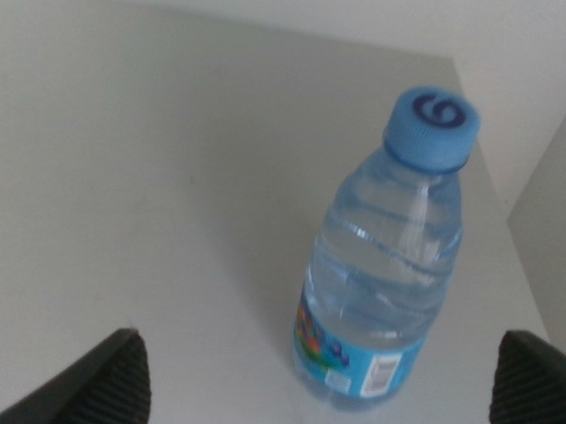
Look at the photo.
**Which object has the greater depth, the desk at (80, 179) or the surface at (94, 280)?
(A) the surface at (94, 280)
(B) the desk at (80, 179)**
B

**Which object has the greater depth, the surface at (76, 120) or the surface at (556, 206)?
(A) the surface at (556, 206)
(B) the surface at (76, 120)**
A

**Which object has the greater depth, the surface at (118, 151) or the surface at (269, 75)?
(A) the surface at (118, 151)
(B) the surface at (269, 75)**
B

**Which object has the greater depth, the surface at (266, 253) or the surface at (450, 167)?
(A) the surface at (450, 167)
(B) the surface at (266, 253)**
B

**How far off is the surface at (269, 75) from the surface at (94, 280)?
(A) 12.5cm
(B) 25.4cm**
B

